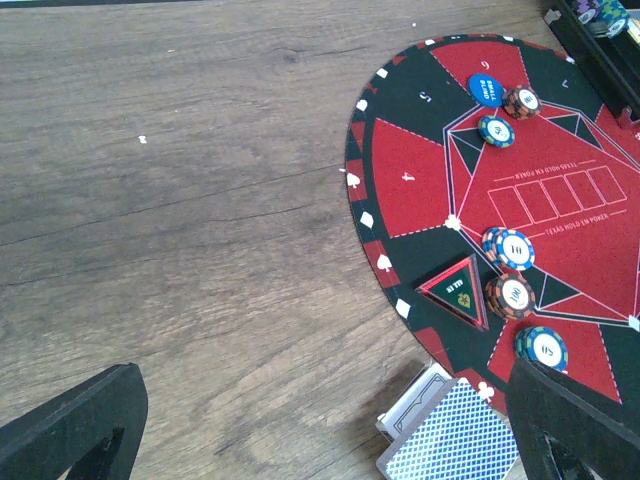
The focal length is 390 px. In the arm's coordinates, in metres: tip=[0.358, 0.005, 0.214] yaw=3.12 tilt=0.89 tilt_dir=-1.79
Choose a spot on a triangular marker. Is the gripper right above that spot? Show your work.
Triangular marker: pixel (455, 290)
Spot straight below the gripper: (262, 410)
Gap right in the image ≈ 0.161 m
Gap up in the image ≈ 0.095 m
Image right, in the arm's axes = (cos(yaw), sin(yaw)) = (cos(3.12), sin(3.12)) = (-1.000, 0.022)
Image up, in the arm's axes = (-sin(yaw), cos(yaw)) = (-0.022, -1.000)
Move = gap right × image right + gap up × image up = 0.161 × (-1.000, 0.022) + 0.095 × (-0.022, -1.000) = (-0.163, -0.091) m
Target = tip + move = (0.358, 0.005) + (-0.163, -0.091) = (0.195, -0.086) m
Distance to move = √((-0.163)² + (-0.091)²) = 0.187 m
Lined up (within 0.02 m)? 0.187 ≥ 0.02, so no
